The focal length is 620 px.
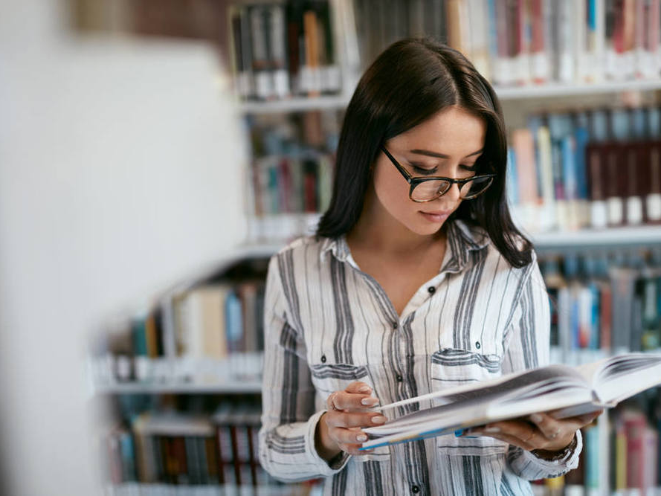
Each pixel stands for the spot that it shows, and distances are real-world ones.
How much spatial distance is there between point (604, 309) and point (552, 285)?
6.6 inches

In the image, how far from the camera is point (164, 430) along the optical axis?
6.85 ft

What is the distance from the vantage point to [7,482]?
2089 millimetres

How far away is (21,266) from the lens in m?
2.08

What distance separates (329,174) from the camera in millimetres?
2028

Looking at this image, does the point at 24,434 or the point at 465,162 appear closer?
the point at 465,162

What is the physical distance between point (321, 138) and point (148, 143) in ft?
2.30

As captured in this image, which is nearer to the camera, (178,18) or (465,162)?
(465,162)

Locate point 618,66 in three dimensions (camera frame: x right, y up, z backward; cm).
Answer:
(83, 52, -178)

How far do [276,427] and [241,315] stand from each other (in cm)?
94

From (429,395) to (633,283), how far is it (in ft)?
4.27

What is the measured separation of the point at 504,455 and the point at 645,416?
1159 millimetres

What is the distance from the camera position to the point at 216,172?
105 inches

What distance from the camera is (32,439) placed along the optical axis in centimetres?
216

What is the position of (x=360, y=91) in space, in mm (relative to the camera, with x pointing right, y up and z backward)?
(49, 248, -991)

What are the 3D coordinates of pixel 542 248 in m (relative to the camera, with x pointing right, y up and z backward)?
(0.74, 0.00, -2.17)

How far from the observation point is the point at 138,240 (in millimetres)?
2385

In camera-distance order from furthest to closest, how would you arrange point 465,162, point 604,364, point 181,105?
point 181,105
point 465,162
point 604,364

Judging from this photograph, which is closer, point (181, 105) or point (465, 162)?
point (465, 162)

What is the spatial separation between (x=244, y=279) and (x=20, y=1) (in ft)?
3.80

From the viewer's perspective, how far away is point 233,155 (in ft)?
8.38

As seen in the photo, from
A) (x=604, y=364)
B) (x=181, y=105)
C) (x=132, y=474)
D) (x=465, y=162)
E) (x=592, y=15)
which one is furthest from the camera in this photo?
(x=181, y=105)

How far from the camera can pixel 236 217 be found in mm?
2489
